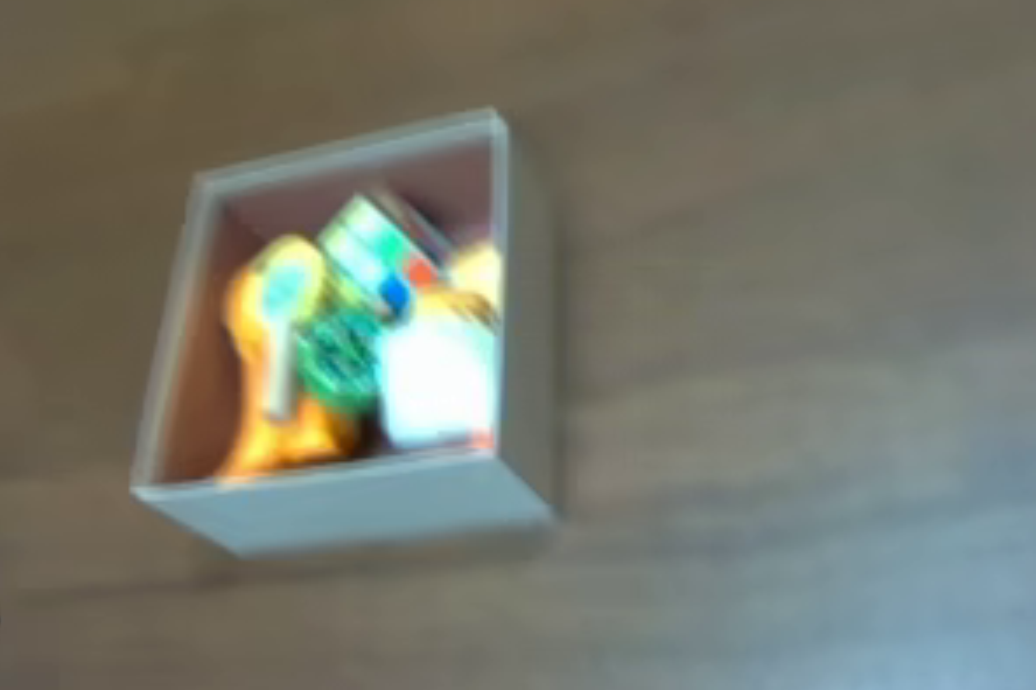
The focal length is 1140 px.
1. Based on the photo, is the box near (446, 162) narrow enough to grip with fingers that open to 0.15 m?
no
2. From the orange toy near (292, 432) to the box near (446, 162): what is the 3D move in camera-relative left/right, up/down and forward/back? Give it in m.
right 0.077, up 0.140, forward 0.052
